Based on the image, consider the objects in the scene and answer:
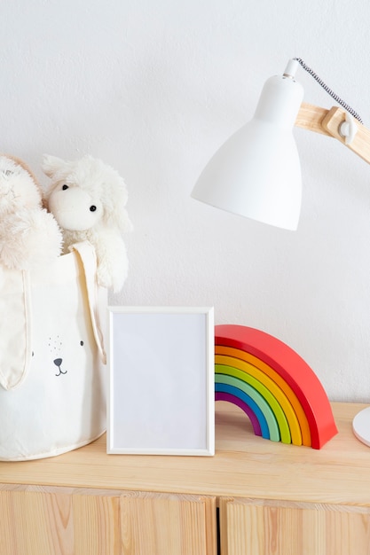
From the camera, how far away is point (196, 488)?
2.90 feet

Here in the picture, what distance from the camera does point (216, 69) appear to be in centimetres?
112

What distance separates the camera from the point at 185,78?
3.72 feet

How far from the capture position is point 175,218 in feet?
3.91

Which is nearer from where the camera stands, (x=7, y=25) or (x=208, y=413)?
(x=208, y=413)

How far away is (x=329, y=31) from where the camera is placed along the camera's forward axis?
108 cm

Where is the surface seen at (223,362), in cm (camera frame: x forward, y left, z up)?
(103, -6, -14)

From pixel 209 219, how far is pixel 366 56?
0.39m

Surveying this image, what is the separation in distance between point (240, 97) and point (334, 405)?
586 mm

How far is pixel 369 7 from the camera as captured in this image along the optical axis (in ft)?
3.49

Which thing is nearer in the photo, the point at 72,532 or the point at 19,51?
the point at 72,532

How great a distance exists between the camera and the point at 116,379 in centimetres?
99

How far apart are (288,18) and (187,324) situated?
56 cm

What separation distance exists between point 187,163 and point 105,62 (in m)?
0.24

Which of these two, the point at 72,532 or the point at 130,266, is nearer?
the point at 72,532

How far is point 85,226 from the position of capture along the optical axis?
40.4 inches

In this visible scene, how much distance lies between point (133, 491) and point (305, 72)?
2.45 ft

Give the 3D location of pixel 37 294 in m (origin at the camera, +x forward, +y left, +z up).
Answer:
(0.94, 0.22, -0.03)

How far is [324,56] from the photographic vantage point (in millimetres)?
1090

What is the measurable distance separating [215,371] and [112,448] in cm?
21

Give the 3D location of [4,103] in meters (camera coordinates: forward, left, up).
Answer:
(1.19, 0.34, 0.33)
